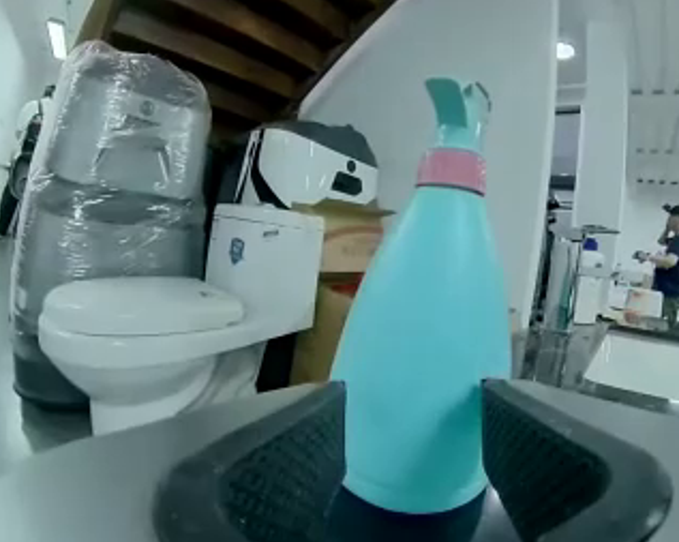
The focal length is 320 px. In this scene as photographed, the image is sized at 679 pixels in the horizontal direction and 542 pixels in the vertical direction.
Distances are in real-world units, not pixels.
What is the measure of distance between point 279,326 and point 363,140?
0.89m

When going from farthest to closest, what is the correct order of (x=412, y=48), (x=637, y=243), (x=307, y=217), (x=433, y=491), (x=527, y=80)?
(x=637, y=243), (x=412, y=48), (x=527, y=80), (x=307, y=217), (x=433, y=491)

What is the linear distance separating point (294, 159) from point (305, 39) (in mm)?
1073

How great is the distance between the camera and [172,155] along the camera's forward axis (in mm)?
951

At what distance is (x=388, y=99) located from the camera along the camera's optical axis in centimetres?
156.7

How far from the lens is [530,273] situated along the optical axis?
1.02 m

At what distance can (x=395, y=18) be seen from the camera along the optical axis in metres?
1.56

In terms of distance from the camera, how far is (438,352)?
0.10m

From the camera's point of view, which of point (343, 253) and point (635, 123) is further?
point (635, 123)

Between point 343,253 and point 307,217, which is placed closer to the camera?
point 307,217

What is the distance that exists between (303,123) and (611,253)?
1.72m

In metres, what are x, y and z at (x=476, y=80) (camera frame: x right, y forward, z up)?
(0.573, 1.166, 0.829)

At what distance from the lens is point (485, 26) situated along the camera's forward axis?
1.12m

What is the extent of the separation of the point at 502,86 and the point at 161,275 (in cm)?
143.8

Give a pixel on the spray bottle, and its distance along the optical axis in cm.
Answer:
[418,328], 10.2 cm

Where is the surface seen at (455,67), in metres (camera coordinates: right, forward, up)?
(0.510, 1.252, 0.946)

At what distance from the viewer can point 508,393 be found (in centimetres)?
8.4

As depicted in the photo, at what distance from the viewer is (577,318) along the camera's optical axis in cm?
50.7
